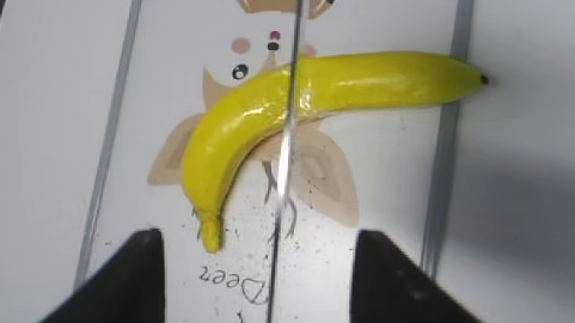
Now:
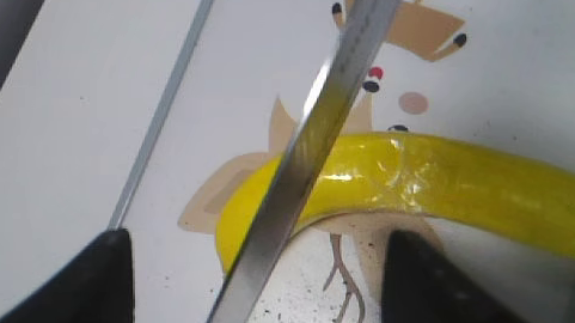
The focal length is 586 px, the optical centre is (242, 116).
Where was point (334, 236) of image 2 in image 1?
[265, 163]
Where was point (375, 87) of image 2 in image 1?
[276, 46]
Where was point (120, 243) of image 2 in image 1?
on the gripper
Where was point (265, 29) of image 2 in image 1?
[186, 18]
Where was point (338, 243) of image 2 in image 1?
[269, 167]
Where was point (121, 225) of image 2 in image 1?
[102, 195]
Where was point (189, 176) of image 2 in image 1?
[148, 144]
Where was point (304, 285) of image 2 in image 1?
[250, 204]
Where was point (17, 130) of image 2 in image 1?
out of view
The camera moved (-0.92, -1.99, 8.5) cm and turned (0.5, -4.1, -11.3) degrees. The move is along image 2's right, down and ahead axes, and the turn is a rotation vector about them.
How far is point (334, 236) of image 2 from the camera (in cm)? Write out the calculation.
In image 1: (265, 163)
Lens distortion: small
Corrected for the turn = (265, 163) rotated by (-0.5, 4.1, 11.3) degrees = (297, 176)
Shift in y = 176 - 236 = -60 px
Pixels from centre = 176 - 116 = 60 px
Depth = (focal length × move down - pixels from centre × move ahead) / shift = (586 × (-1.99) - 60 × 8.5) / (-60) = (-1166.14 - 510) / (-60) = -1676.14 / (-60) = 27.9 cm
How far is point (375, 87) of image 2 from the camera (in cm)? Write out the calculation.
In image 1: (276, 46)
Lens distortion: small
Corrected for the turn = (276, 46) rotated by (-0.5, 4.1, 11.3) degrees = (331, 63)
Shift in x = 331 - 375 = -44 px
Pixels from centre = 331 - 242 = 89 px
Depth = (focal length × move right - pixels from centre × move ahead) / shift = (586 × (-0.92) - 89 × 8.5) / (-44) = (-539.12 - 756.5) / (-44) = -1295.62 / (-44) = 29.4 cm
